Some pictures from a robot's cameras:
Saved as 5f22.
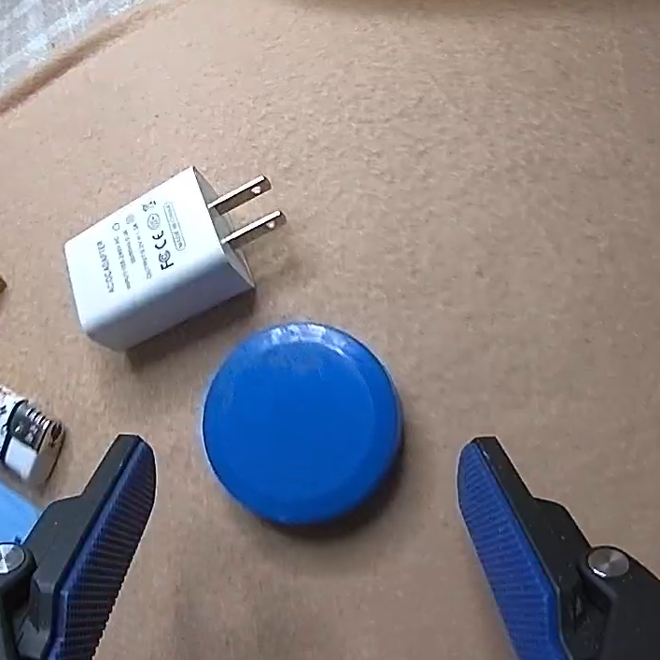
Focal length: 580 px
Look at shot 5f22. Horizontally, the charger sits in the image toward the left.
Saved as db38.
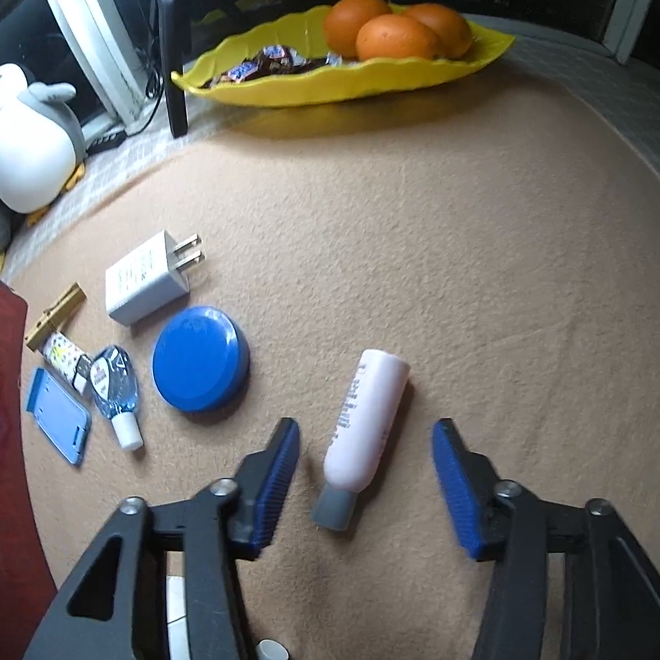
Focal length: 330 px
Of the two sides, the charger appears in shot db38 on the left.
